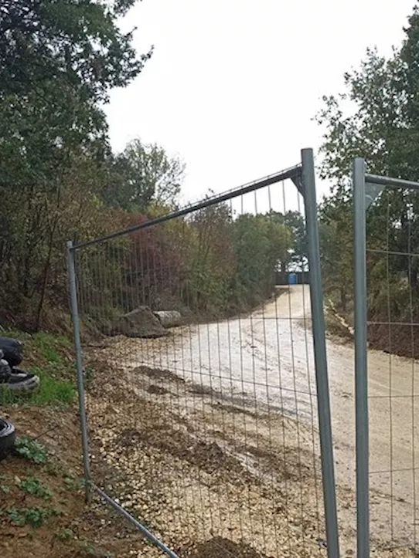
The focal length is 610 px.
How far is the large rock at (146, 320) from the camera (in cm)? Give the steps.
Endpoints: (119, 329), (168, 329)
True size ≈ 29.9 cm
Apparent size = 168 - 119 = 49 px
Distance from the camera = focal length · true size / apparent size = 610 · 29.9 / 49 = 372.2 cm
